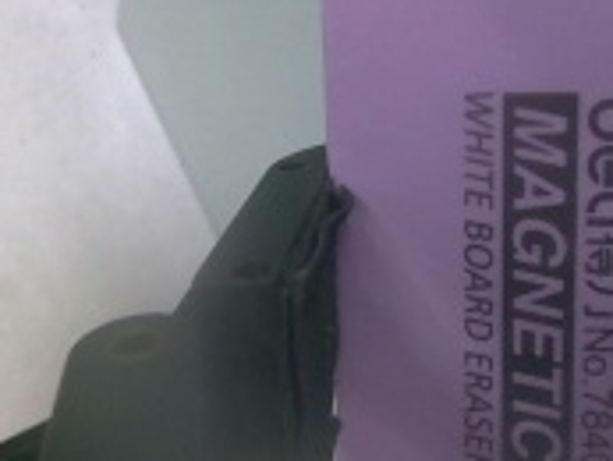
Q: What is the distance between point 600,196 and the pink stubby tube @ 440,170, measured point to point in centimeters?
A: This image doesn't seem to have a pink stubby tube in it.
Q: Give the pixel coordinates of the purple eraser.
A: 550,171
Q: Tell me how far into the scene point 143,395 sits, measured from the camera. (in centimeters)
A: 6.7 cm
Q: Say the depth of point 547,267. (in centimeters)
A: 8.4 cm
